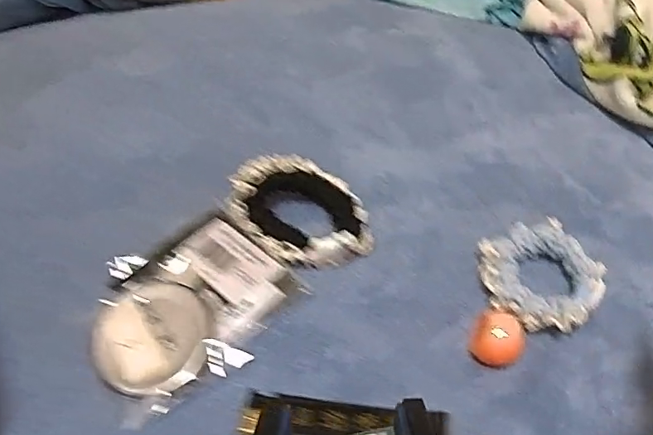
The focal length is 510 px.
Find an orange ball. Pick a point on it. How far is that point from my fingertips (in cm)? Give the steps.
Where the fingertips would meet: pixel (343, 416), depth ≈ 13.1 cm
Orange ball: pixel (496, 340), depth ≈ 20.8 cm
Forward = object depth - fingertip depth = 20.8 - 13.1 = 7.7 cm
Right of the fingertips ≈ 6.5 cm
Down from the fingertips ≈ -1.1 cm
Distance = √(forward² + right² + down²) = √(7.7² + 6.5² + (-1.1)²) = 10.1 cm
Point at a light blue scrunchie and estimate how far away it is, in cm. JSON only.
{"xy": [544, 282], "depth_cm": 24.6}
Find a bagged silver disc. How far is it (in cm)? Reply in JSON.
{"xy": [159, 342], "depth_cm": 20.5}
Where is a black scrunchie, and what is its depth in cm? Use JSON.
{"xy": [304, 219], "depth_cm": 26.8}
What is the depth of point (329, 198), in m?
0.272
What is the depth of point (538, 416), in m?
0.201
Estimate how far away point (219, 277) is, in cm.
23.1
